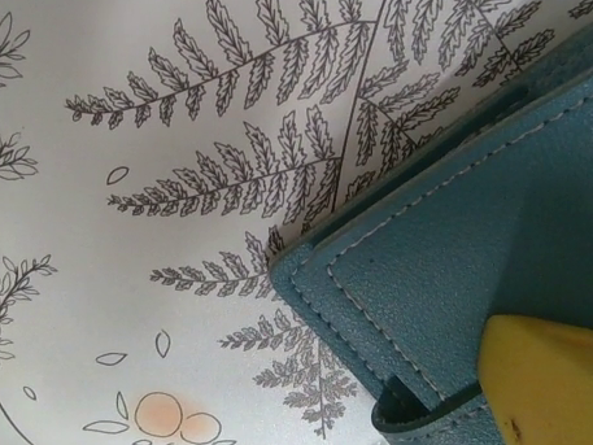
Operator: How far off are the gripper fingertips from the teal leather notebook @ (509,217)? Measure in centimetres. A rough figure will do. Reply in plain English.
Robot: From the end effector fingertips to the teal leather notebook @ (509,217) it is 5 centimetres.
